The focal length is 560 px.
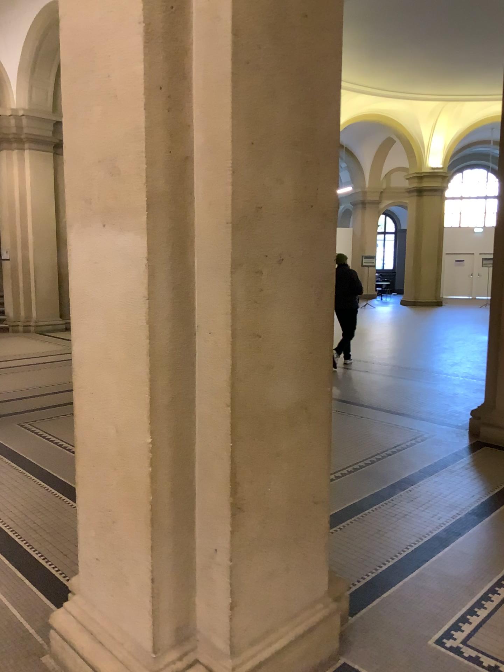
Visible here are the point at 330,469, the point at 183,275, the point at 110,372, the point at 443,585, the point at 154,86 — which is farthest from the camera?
the point at 330,469

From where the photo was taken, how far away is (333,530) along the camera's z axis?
3357 millimetres

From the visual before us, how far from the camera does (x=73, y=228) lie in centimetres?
195

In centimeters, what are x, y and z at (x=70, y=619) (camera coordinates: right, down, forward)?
(-71, 115, 220)

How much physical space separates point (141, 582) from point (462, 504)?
2.56 meters

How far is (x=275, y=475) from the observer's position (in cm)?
196

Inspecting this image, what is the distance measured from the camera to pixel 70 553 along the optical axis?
303cm

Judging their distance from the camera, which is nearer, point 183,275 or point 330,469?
point 183,275

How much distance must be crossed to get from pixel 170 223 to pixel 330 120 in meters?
0.67

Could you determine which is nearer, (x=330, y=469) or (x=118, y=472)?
(x=118, y=472)

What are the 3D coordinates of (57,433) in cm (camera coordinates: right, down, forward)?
(-170, 92, 489)

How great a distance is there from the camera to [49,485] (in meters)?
3.92

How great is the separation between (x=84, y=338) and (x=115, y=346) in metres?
0.15

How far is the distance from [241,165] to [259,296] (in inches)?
16.5

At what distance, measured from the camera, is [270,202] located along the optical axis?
1.82 meters

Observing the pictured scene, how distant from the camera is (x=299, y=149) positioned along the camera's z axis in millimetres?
1877

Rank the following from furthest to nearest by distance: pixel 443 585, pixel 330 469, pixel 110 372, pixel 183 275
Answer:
1. pixel 330 469
2. pixel 443 585
3. pixel 110 372
4. pixel 183 275

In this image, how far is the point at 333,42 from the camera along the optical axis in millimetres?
1951

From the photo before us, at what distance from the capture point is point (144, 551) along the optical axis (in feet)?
6.19

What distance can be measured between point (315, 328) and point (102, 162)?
93 cm

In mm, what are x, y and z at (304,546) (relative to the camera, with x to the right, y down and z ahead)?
(204, 828, 2121)

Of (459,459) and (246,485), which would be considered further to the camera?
(459,459)

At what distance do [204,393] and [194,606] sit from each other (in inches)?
30.2
